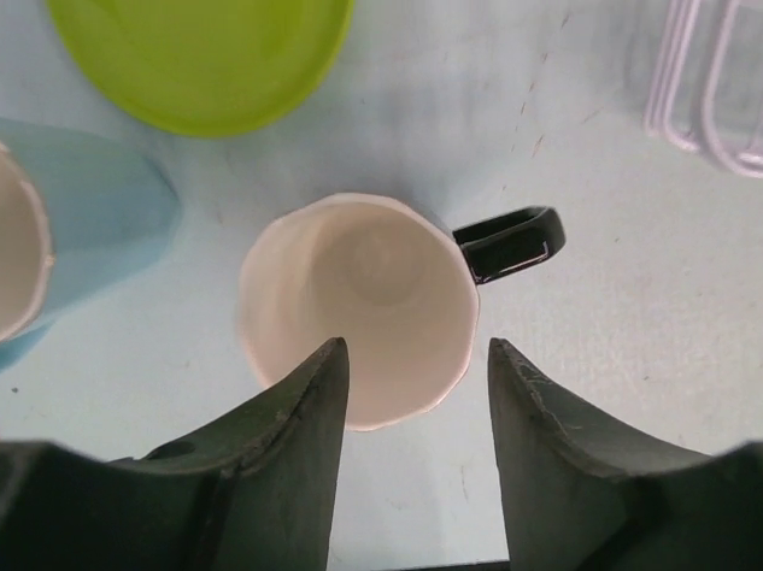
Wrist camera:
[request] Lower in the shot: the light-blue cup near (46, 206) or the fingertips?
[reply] The fingertips
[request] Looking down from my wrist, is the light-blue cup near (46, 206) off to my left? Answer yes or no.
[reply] Yes
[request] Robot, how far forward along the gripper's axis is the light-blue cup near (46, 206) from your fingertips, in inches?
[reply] 2.0in
